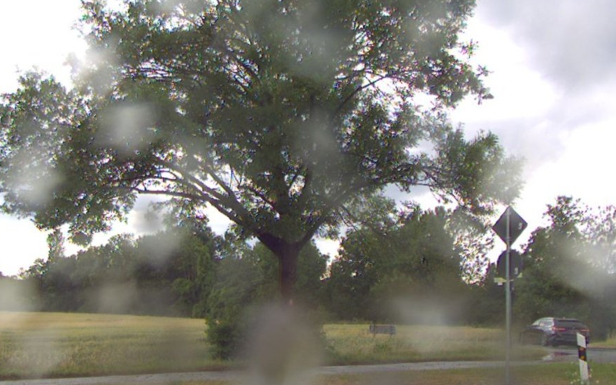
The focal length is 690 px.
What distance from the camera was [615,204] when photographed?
6115 centimetres

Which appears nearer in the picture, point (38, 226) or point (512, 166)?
point (38, 226)

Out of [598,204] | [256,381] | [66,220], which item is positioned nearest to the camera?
[256,381]

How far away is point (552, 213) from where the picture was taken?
59.3 metres

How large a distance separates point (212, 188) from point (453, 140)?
716cm

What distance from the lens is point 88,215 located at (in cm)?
1557

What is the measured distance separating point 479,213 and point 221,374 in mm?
12308

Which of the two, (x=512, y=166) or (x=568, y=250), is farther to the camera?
(x=568, y=250)

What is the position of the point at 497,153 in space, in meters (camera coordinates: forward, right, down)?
(22.63, 5.59, -1.04)

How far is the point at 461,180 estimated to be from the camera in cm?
2151

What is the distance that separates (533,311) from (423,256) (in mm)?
19667

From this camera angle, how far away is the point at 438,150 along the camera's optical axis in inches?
844

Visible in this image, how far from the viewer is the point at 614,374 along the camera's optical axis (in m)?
14.9

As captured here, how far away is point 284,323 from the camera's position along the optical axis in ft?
66.6

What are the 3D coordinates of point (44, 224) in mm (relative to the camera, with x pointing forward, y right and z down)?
(15492, -6178, 648)

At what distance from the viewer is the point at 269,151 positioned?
56.2 ft

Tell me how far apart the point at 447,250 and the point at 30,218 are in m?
68.6

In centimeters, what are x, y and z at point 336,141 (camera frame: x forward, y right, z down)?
(2149, 78, -145)

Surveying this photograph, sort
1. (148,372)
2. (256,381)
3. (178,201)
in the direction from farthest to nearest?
(178,201), (148,372), (256,381)

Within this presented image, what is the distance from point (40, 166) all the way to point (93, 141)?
1.67m

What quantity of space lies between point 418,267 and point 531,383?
200ft

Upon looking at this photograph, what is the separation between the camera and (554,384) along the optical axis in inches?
497

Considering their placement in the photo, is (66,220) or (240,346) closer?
(66,220)
